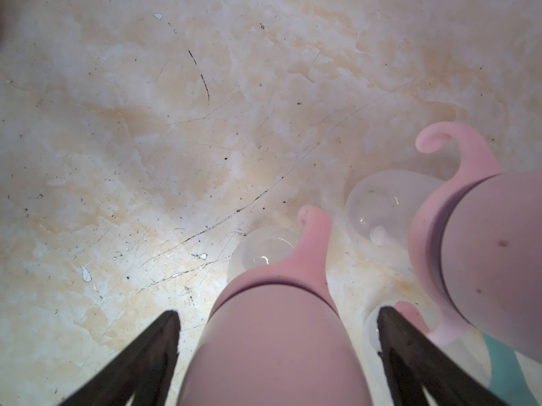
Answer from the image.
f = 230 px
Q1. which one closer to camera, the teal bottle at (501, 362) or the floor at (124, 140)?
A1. the teal bottle

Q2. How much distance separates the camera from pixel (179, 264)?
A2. approximately 9 inches

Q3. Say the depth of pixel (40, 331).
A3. approximately 9 inches

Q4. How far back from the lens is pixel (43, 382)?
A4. approximately 10 inches

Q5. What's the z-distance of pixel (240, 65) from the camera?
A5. approximately 9 inches

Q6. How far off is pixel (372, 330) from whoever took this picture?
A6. approximately 9 inches

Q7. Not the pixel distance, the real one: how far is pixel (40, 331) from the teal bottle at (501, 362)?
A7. approximately 15 inches

